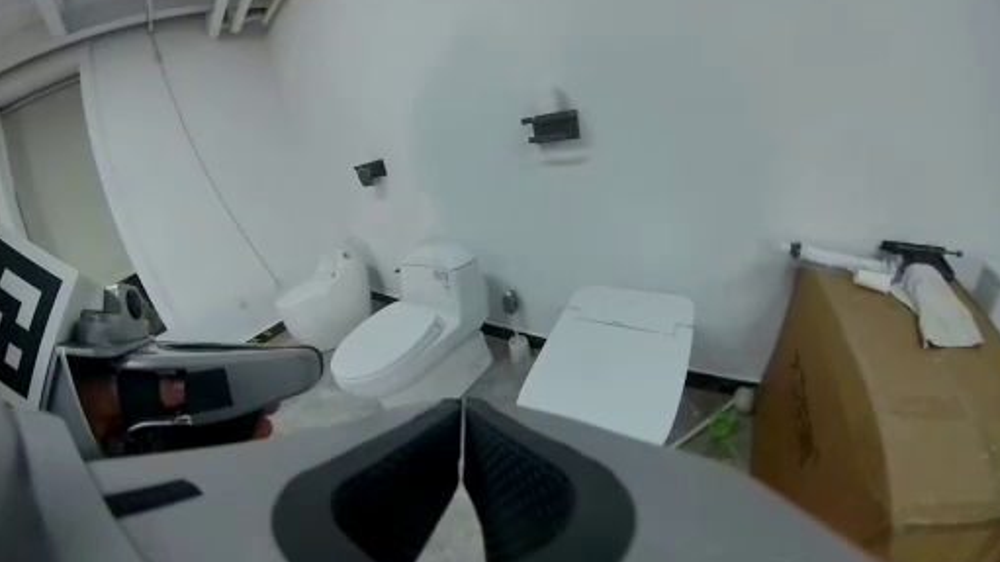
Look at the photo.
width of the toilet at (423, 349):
65.7 centimetres
